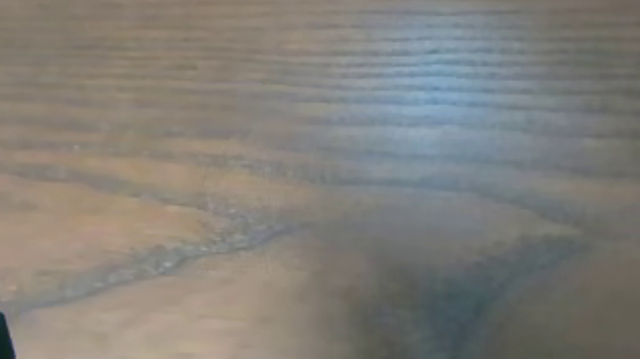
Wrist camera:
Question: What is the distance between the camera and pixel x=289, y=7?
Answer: 22.8 centimeters

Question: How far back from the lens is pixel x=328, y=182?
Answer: 19.9 centimeters

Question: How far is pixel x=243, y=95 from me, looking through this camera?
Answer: 21.6 centimeters

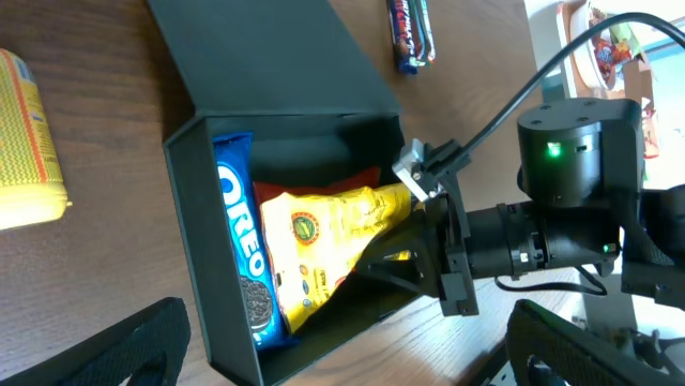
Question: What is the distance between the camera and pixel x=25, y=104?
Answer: 18.1 centimeters

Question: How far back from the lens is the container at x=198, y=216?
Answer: 24.6 centimeters

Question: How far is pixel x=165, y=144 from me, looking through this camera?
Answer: 26.4 centimeters

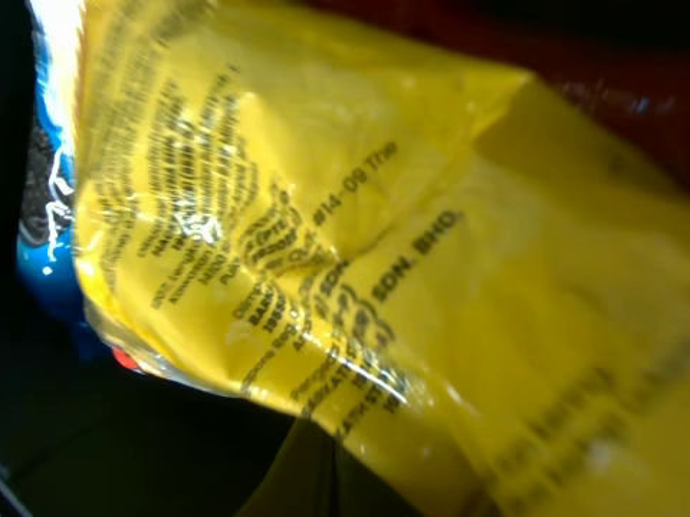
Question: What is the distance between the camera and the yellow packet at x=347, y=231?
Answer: 7.5 centimeters

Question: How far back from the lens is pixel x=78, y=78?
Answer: 10.4 centimeters

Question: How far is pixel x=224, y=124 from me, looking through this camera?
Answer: 8.4 centimeters

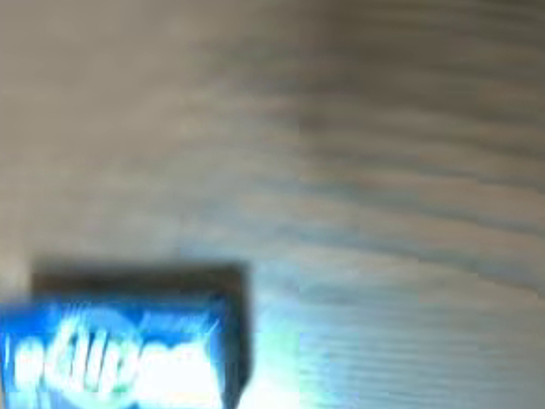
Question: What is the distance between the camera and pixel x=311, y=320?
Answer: 20.3 centimeters

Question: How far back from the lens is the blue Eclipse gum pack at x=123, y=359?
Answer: 18.9 centimeters

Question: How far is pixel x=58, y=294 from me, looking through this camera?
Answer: 21.5 centimeters

